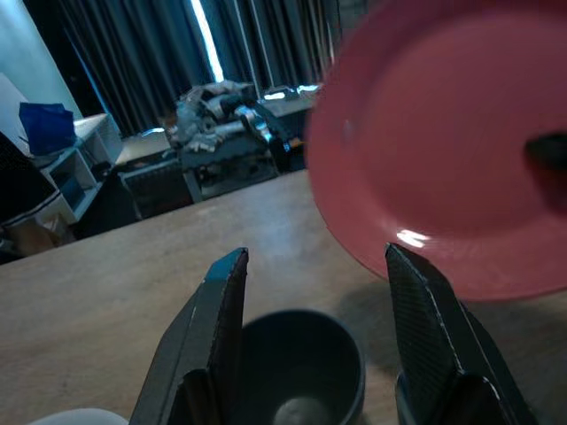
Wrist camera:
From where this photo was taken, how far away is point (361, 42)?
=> That's 24.9 centimetres.
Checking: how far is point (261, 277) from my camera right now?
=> Looks like 37.1 centimetres.
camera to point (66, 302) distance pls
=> 42.4 centimetres from the camera.
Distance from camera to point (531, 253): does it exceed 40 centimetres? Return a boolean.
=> False
